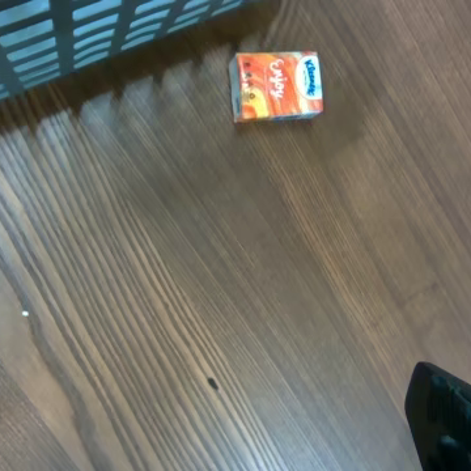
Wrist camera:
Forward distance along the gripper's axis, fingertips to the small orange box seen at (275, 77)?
296 millimetres
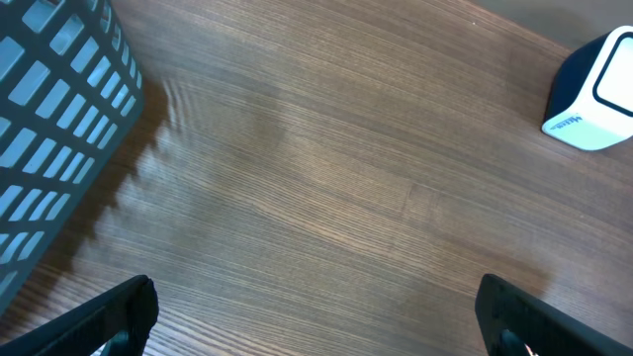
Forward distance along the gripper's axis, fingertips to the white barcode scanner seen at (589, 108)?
300 millimetres
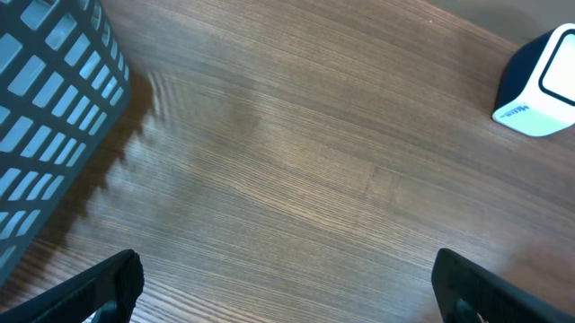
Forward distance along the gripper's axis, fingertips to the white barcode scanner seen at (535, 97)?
300 millimetres
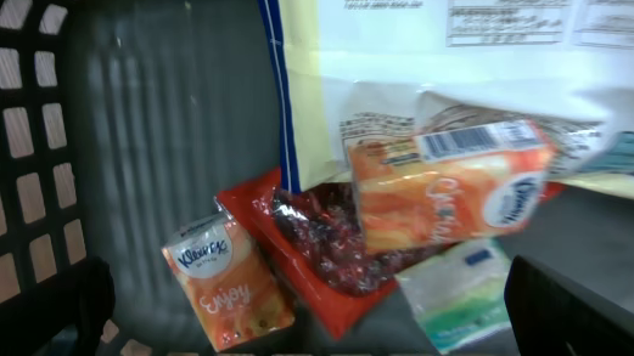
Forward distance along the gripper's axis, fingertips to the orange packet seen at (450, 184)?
58 millimetres
